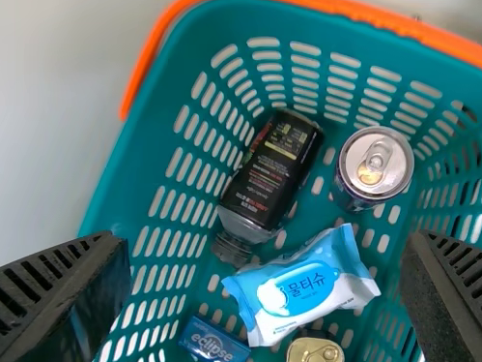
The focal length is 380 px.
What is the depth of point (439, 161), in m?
0.37
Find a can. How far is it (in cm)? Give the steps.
Position in the image: (374, 167)
Opposite edges: (336, 163), (411, 176)
Size in the image = sqrt((411 - 336)^2 + (176 - 163)^2) = 76 px
True size: about 5.6 cm
Distance = focal length * true size / size in the image = 380 * 5.6 / 76 = 28.0 cm
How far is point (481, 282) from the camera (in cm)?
8.8
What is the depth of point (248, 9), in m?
0.27
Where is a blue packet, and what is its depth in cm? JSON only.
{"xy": [209, 344], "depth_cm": 40.7}
